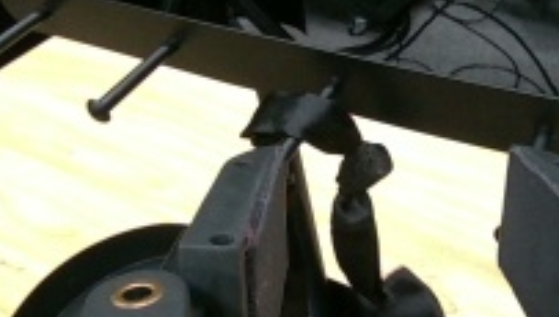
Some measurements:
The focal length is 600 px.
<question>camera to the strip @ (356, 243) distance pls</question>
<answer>About 20.3 centimeters.</answer>
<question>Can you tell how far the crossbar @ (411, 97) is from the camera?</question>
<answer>I'd estimate 18.0 centimeters.</answer>
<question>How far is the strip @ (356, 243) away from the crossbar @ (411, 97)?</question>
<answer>Looks like 5.5 centimeters.</answer>
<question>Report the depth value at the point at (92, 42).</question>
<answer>25.0 centimeters from the camera.</answer>
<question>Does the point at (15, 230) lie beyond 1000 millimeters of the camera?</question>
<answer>no</answer>
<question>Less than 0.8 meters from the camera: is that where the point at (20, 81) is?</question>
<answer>yes</answer>
